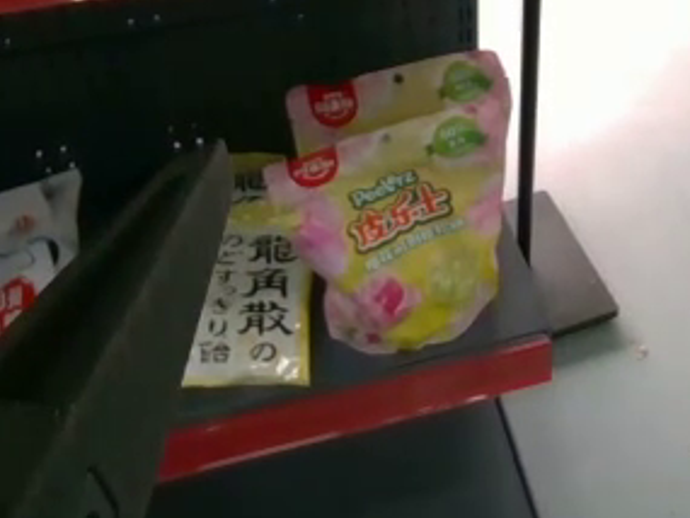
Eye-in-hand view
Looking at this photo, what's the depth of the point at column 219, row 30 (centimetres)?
Looks like 78.9 cm.

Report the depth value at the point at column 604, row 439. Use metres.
It's roughly 1.298 m from the lens.

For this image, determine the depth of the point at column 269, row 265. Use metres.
The point at column 269, row 265 sits about 0.751 m away.

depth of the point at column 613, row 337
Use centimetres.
Close to 141.0 cm.

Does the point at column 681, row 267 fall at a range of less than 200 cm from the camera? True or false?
True.

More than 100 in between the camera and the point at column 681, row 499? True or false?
False.

